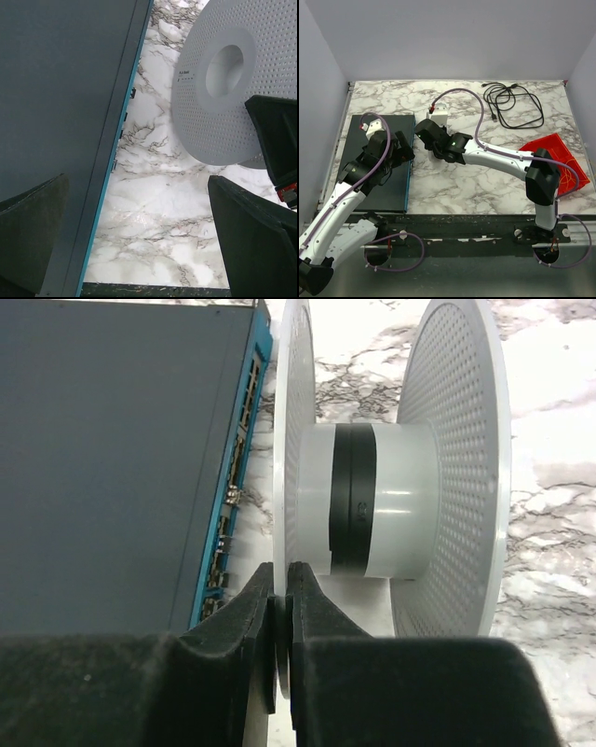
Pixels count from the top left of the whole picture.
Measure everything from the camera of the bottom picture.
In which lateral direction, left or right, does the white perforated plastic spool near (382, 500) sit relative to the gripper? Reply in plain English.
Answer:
For the white perforated plastic spool near (382, 500), it's right.
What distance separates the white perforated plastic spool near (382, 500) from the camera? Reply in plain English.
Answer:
Around 16.4 centimetres.
